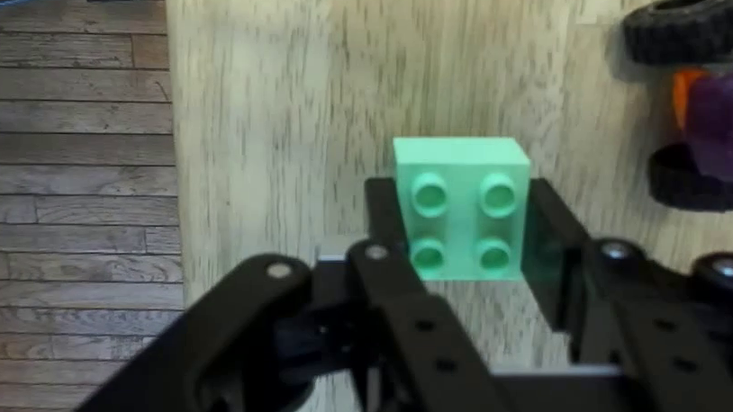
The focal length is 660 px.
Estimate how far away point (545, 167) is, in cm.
18.8
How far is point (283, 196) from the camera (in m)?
0.191
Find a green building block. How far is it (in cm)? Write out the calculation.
Location: (462, 174)
Edge pixels: (461, 138), (461, 279)
Apparent size = 279 - 138 = 141 px
Actual size ≈ 3.5 cm
Distance = focal length * actual size / apparent size = 660 * 3.5 / 141 = 16.4 cm
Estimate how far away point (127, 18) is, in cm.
110.4
